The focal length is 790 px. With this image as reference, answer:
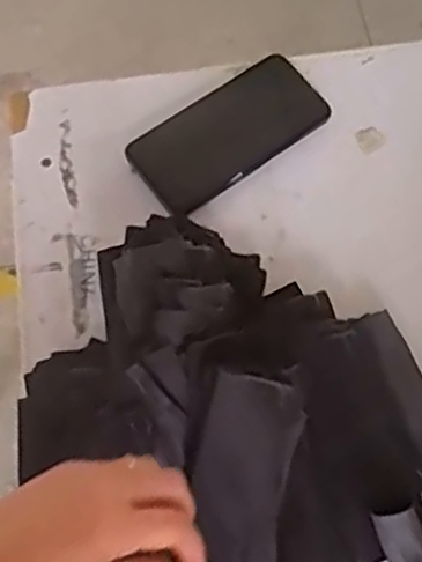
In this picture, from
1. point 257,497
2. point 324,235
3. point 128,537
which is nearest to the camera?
point 128,537

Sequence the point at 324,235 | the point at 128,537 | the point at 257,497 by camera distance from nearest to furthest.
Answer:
the point at 128,537 < the point at 257,497 < the point at 324,235

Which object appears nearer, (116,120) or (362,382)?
(362,382)

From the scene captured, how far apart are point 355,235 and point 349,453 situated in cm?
18.3

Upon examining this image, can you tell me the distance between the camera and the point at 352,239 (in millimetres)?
646

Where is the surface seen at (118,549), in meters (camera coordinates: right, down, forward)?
(-0.048, 0.142, 0.435)

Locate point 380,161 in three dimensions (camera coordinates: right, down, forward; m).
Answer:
(0.145, -0.102, 0.664)

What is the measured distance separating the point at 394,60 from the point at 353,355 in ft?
0.925

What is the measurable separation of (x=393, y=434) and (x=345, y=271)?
0.141 m

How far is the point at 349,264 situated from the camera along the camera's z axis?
639mm

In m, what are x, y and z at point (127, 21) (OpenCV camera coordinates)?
(-0.185, -0.578, 1.746)

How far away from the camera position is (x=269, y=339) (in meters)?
0.566

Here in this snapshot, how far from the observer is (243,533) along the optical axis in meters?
0.527

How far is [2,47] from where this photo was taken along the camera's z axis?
5.497 ft

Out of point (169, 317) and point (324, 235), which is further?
point (324, 235)

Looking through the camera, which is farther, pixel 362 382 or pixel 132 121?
pixel 132 121

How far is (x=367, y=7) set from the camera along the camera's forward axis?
5.676 feet

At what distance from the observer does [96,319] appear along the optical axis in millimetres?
627

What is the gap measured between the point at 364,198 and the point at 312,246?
63 millimetres

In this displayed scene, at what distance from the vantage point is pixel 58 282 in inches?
25.02

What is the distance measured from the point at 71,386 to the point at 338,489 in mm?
201

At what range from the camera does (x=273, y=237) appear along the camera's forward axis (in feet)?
2.118

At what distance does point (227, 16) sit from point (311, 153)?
1219 millimetres
